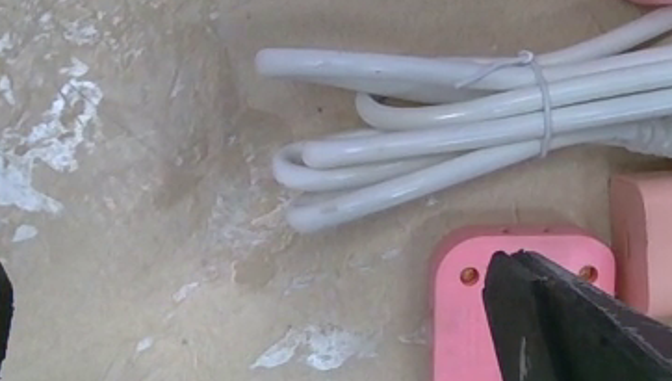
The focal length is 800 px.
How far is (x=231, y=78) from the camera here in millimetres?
247

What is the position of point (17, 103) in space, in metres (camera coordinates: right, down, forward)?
(-0.101, -0.028, 0.246)

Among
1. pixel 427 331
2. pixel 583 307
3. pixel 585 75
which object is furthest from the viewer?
pixel 427 331

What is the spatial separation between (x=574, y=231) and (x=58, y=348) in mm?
169

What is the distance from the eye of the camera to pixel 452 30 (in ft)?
0.812

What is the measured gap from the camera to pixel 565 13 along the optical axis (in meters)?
0.248

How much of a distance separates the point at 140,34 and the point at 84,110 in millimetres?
30

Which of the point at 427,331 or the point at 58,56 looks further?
the point at 427,331

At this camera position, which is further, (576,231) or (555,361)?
(576,231)

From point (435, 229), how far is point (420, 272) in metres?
0.015

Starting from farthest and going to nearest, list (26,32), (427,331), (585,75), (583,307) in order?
(427,331), (26,32), (585,75), (583,307)

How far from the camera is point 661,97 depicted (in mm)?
216

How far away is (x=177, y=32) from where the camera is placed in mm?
244

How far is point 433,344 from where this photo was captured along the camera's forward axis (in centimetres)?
25.1

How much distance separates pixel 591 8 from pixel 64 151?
17.2 centimetres

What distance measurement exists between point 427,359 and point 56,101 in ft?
0.477

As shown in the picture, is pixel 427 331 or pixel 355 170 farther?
pixel 427 331

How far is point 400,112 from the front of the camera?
225 mm

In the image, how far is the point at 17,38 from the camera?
0.242 meters

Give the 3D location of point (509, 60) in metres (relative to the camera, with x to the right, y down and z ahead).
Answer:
(0.048, -0.036, 0.221)

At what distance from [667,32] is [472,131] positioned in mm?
81

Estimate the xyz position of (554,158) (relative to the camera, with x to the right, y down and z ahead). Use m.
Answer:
(0.069, -0.010, 0.256)

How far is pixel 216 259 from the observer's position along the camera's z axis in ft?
0.846
